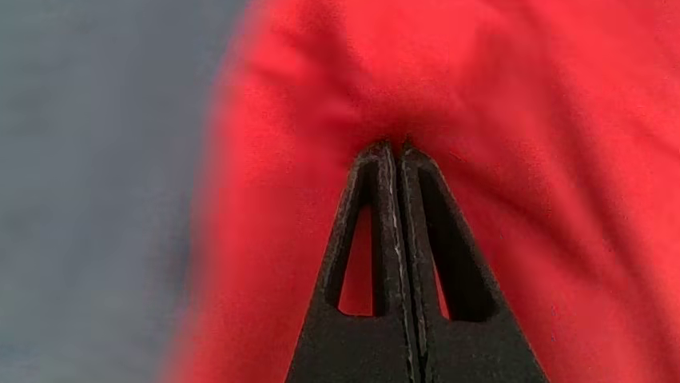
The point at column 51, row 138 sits 12.8 cm from the camera.
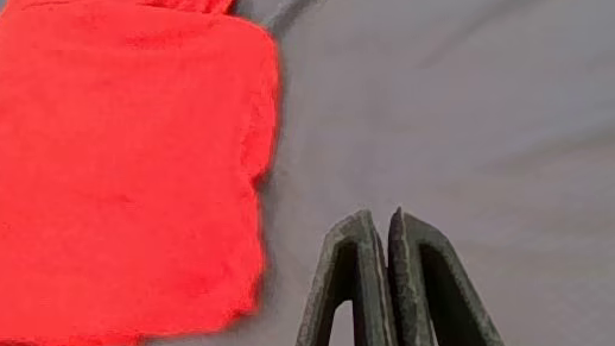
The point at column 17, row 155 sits 51.8 cm from the camera.
